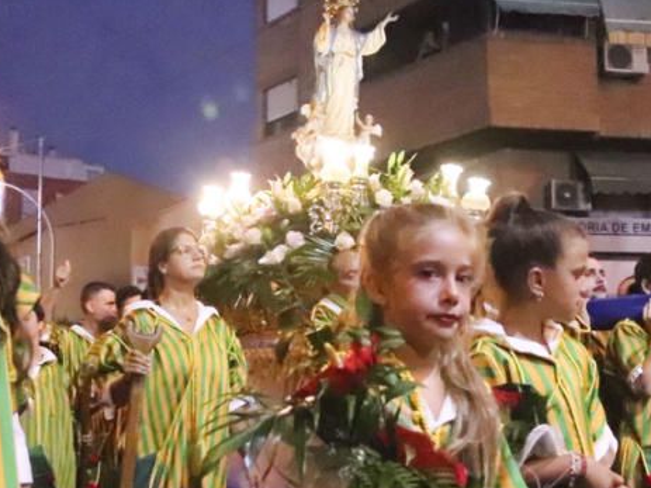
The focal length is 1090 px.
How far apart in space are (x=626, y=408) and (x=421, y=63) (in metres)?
13.9

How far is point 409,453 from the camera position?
7.26ft

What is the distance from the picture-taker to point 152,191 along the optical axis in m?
23.6

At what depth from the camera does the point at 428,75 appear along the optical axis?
18518mm

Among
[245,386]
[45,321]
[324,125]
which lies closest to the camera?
[245,386]

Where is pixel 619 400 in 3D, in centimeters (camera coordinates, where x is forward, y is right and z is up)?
(537, 142, -76)

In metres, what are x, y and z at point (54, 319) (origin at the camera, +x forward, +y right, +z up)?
(7.86, -1.98, -0.55)

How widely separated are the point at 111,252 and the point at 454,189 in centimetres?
1769

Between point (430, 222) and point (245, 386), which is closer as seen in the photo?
point (430, 222)

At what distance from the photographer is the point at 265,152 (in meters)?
23.6

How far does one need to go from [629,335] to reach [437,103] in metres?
13.3

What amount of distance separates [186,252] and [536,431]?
308 cm

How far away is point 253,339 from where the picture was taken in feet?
20.0

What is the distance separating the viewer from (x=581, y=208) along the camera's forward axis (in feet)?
57.1

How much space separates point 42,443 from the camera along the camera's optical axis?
626 centimetres

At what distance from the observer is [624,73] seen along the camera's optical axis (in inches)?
697

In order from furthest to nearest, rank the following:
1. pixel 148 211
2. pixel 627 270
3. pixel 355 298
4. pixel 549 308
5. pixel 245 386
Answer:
pixel 148 211 → pixel 627 270 → pixel 245 386 → pixel 549 308 → pixel 355 298

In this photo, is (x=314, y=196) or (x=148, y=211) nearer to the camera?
(x=314, y=196)

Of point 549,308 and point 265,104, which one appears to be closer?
point 549,308

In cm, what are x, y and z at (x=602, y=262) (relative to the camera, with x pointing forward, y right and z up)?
(1738, 430, -30)

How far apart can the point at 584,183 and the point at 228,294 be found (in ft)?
41.1

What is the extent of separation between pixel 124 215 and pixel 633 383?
19221 mm

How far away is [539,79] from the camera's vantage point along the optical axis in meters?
17.4
